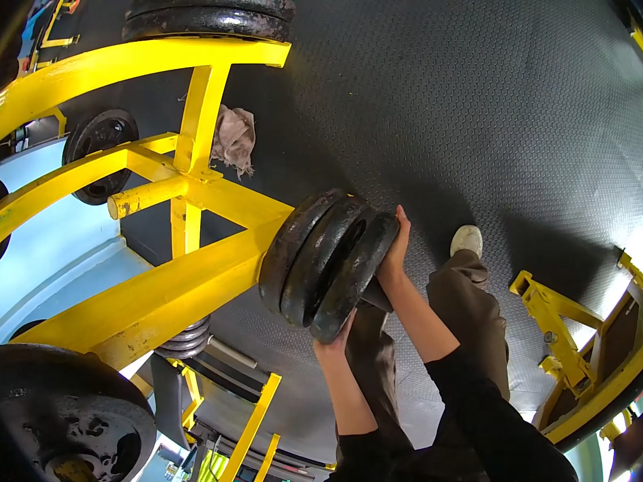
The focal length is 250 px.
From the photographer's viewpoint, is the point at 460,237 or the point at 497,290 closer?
the point at 460,237

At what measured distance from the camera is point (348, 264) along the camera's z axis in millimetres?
308

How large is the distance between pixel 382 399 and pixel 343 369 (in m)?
0.129

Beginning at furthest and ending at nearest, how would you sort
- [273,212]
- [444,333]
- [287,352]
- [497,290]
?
[287,352], [497,290], [273,212], [444,333]

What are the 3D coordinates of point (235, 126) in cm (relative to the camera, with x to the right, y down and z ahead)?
(-28.2, -36.5, 70.6)

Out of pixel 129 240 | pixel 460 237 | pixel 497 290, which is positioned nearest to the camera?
pixel 460 237

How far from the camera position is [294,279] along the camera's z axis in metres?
0.331

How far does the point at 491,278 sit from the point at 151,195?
1018 millimetres

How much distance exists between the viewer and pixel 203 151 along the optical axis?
0.509 m

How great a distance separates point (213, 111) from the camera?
0.465 m

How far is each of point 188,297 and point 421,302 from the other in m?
0.305

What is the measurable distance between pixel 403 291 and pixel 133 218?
1.749m

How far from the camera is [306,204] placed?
0.354 meters

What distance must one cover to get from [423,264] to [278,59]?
31.45 inches

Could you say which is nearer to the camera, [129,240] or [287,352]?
[287,352]

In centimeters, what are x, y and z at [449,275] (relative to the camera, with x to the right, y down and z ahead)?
(31.2, 8.7, 54.8)

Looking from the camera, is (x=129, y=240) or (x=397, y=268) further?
(x=129, y=240)

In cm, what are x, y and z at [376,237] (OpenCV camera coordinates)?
(7.3, -0.5, 32.5)

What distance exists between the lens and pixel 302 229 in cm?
33.7

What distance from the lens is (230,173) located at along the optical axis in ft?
2.646

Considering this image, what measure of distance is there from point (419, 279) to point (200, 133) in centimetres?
77.1

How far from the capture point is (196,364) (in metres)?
1.403

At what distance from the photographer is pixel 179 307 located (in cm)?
23.4
